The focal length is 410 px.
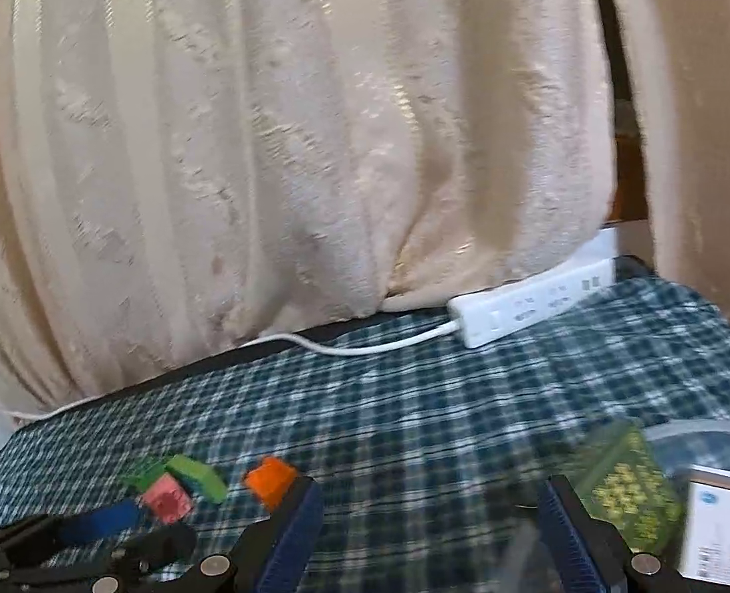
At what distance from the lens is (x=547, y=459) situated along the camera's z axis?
0.228 meters

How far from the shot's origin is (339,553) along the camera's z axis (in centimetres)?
21.4

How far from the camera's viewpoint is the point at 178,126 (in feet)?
1.356

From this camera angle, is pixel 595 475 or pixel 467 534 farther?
pixel 467 534

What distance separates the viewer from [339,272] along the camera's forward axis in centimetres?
42.0

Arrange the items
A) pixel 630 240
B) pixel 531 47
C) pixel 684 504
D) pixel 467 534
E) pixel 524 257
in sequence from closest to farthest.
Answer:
pixel 684 504, pixel 467 534, pixel 531 47, pixel 524 257, pixel 630 240

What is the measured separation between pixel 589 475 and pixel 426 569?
108mm

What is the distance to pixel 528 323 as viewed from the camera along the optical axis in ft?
1.250

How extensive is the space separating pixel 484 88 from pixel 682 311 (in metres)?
0.294

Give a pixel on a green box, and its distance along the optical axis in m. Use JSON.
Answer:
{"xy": [628, 497], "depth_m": 0.137}

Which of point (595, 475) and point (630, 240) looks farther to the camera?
point (630, 240)

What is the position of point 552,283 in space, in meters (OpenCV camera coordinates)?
(0.180, -0.018, 0.374)

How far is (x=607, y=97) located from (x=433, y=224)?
0.227m

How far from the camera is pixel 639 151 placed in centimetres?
38.9

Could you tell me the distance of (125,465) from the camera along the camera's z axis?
1.237 feet

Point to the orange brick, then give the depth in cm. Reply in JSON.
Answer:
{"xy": [271, 480], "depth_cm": 27.1}

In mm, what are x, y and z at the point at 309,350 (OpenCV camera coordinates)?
(-64, 61, 473)

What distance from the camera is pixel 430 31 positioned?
0.364m
